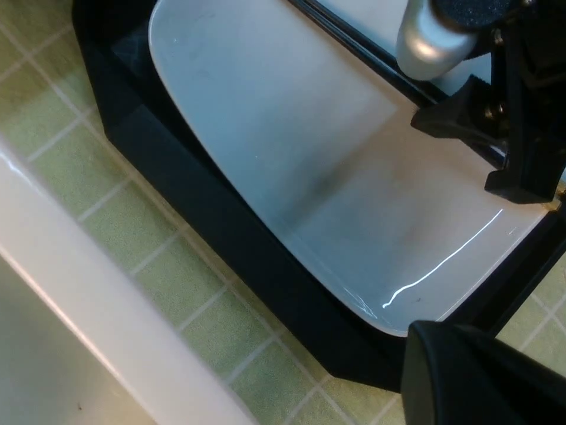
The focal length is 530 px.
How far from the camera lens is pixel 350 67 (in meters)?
0.315

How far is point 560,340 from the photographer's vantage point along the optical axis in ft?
1.180

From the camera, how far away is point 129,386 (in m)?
0.140

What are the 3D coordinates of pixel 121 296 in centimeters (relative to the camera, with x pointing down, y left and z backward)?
(2.2, 4.3, -14.1)

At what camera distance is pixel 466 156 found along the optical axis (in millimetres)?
333

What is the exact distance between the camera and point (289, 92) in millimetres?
302

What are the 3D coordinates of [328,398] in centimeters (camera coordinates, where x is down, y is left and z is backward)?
(10.7, -2.6, -30.7)

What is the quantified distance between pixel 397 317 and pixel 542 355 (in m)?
0.117

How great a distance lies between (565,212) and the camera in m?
0.360

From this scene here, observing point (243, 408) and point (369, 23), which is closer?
point (243, 408)

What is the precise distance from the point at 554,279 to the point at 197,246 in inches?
9.31

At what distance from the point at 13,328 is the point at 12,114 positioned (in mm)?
108

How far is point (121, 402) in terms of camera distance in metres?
0.272

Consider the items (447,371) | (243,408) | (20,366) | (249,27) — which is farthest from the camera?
(249,27)

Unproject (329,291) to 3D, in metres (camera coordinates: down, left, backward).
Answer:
(0.044, -0.026, -0.296)

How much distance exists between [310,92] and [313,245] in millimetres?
87

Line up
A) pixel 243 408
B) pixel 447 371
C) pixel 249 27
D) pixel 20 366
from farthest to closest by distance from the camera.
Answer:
1. pixel 249 27
2. pixel 20 366
3. pixel 243 408
4. pixel 447 371

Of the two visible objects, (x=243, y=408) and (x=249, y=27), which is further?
(x=249, y=27)

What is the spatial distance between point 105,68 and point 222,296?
0.135 meters

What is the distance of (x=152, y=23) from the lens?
0.269 meters

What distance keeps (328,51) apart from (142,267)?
161 mm

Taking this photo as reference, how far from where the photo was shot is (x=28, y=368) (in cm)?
25.8

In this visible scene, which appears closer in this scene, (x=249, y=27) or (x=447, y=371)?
(x=447, y=371)
